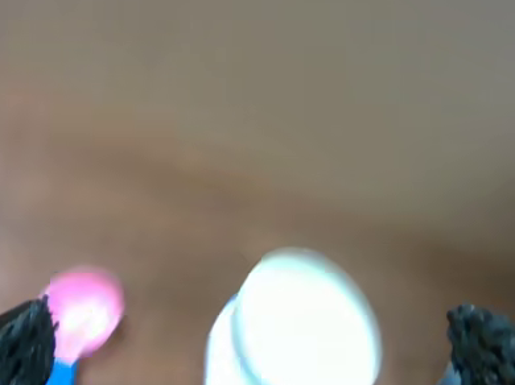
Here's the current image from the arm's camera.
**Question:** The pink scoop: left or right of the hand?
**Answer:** left

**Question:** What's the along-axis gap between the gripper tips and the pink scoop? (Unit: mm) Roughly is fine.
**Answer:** 279

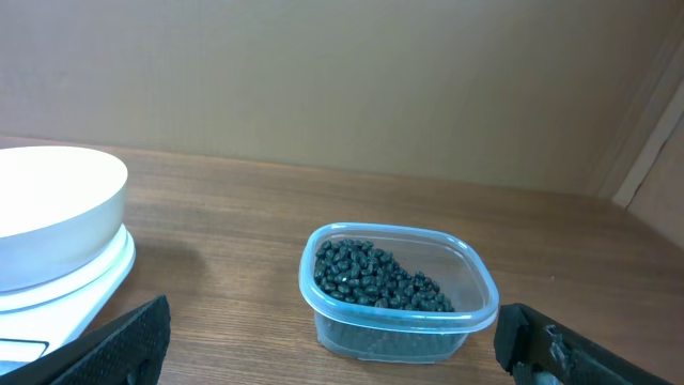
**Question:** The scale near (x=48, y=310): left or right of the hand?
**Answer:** left

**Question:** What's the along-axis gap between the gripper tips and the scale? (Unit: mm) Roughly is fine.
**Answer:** 133

